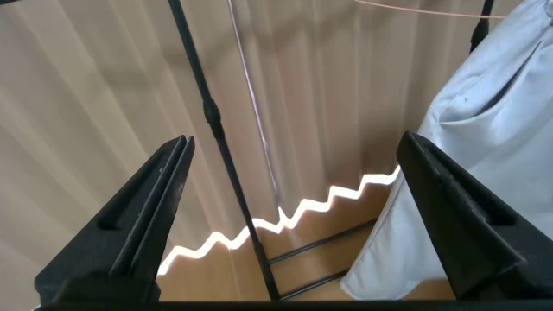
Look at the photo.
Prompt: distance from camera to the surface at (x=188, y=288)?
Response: 114.3 cm

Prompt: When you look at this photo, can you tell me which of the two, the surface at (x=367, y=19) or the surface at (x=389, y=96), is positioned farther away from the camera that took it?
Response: The surface at (x=389, y=96)

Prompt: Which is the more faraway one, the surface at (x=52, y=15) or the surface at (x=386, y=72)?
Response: The surface at (x=386, y=72)

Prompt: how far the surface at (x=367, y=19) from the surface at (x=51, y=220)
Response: 120.0 cm

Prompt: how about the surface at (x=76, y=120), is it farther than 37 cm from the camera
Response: Yes

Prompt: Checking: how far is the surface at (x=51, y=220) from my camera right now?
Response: 92.9 cm

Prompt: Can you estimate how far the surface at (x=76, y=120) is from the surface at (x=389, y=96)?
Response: 100.2 cm

